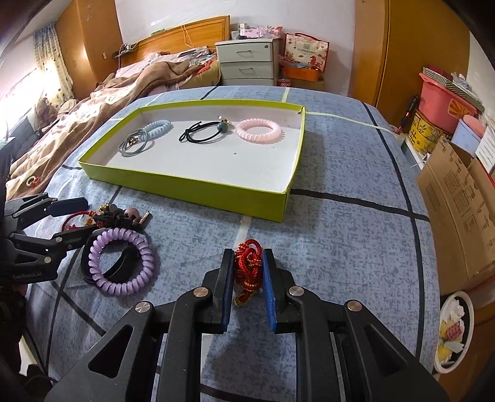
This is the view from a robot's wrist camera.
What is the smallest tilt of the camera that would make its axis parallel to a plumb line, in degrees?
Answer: Approx. 39 degrees.
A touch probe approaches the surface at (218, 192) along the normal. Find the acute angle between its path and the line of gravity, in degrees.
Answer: Approx. 90 degrees.
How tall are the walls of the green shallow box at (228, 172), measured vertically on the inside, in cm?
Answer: Approx. 3.1 centimetres.
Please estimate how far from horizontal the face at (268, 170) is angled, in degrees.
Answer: Approx. 0 degrees.
